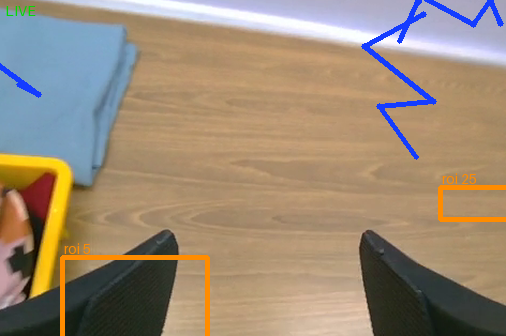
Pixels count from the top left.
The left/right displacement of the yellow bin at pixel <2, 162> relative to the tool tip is 25.8 centimeters to the left.
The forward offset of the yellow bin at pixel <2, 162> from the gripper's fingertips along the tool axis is 18.9 centimeters.
